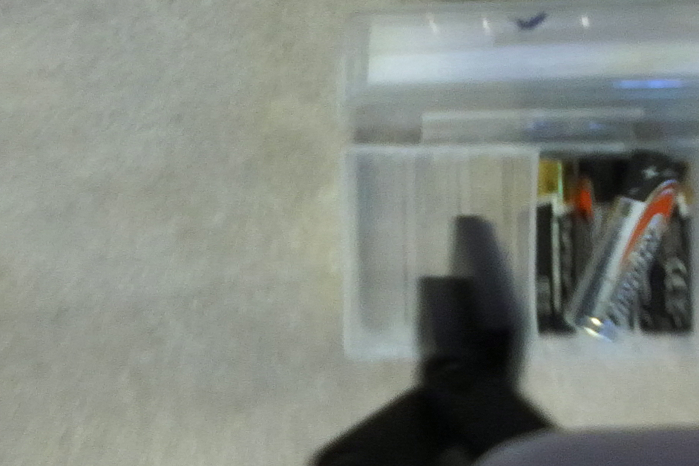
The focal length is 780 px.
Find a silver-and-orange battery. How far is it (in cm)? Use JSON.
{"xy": [637, 222], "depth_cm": 19.7}
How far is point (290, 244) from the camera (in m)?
0.228
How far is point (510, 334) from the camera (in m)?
0.113
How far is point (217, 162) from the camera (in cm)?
22.9
